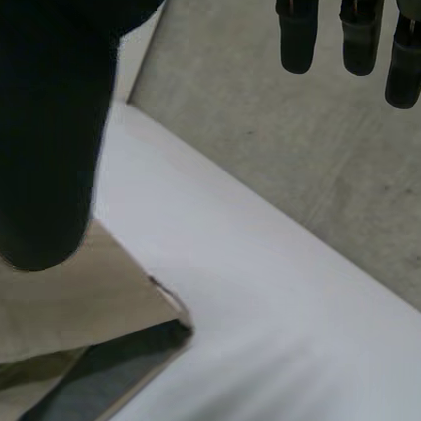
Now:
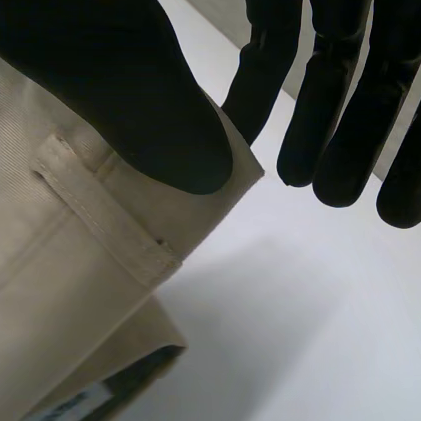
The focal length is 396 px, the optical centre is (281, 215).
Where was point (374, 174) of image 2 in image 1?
[373, 278]
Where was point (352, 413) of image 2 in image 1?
out of view
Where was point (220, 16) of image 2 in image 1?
[219, 154]
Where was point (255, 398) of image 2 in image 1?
out of view
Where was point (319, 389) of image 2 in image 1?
out of view
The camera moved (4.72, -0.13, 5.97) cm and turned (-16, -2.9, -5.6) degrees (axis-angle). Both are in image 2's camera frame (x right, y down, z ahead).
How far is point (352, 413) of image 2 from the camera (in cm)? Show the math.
In image 1: out of view, so can't triangulate
Depth ≈ 34.6 cm
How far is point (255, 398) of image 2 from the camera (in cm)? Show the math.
In image 1: out of view, so can't triangulate
Depth ≈ 31.5 cm
